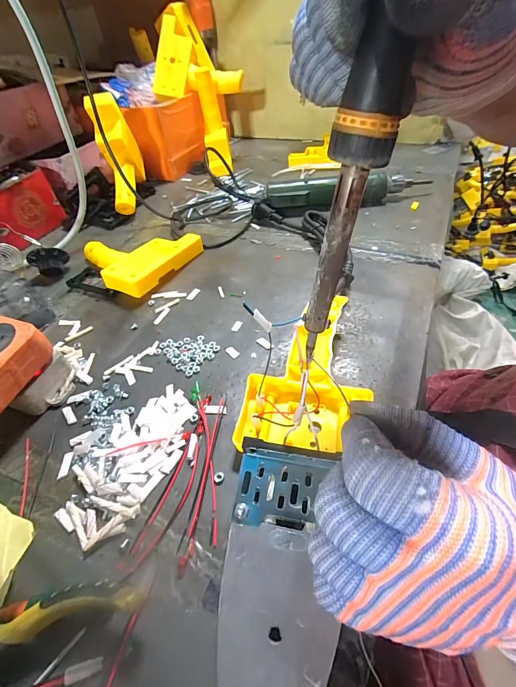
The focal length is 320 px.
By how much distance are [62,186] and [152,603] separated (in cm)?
61.6

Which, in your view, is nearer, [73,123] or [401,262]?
[401,262]

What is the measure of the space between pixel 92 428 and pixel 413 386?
278 mm

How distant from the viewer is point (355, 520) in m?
0.121

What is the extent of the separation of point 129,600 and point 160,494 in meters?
0.073

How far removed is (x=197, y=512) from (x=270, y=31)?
2.710ft

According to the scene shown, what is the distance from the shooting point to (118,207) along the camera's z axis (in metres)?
0.529

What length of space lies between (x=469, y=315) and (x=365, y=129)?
1.359 meters

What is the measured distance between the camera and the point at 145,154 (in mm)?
616

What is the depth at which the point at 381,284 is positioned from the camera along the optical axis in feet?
1.233

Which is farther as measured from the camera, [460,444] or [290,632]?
[290,632]

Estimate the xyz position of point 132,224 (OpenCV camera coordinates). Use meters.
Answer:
(-0.208, -0.197, 0.537)

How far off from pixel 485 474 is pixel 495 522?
3.0 centimetres

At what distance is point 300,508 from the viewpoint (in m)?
0.207

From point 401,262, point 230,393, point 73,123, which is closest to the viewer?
point 230,393

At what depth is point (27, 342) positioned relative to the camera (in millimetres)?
268

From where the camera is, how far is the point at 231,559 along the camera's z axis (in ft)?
0.629

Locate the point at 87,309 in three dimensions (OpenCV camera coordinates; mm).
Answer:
(-207, -42, 393)

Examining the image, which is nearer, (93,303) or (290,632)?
(290,632)

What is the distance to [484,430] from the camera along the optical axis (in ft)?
0.916

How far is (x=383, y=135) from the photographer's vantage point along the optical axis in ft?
0.390

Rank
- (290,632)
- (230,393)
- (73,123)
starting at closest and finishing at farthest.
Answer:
(290,632) < (230,393) < (73,123)

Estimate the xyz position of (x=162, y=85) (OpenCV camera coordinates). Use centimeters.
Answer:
(-17.6, -47.7, 59.9)
